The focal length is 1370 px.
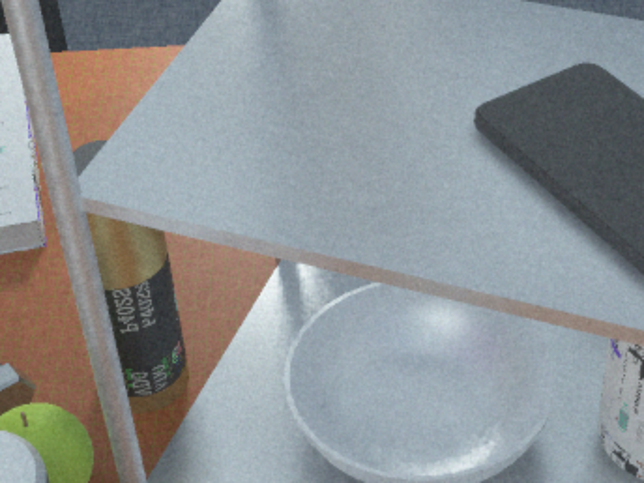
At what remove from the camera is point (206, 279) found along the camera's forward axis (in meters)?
0.92

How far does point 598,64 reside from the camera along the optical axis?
67.5cm

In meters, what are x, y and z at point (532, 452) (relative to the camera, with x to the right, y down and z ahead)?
(0.120, 0.120, 0.783)

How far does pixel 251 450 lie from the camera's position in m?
0.79

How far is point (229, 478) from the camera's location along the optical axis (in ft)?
2.56

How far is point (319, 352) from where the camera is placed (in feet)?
2.65

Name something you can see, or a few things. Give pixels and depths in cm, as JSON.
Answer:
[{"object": "bowl", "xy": [420, 388], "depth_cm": 81.7}]

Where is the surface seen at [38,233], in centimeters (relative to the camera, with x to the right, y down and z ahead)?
(-19.5, -0.6, 94.2)

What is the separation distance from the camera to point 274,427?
2.643 ft

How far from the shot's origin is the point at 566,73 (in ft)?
2.15

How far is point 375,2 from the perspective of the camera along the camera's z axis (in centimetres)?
72.7
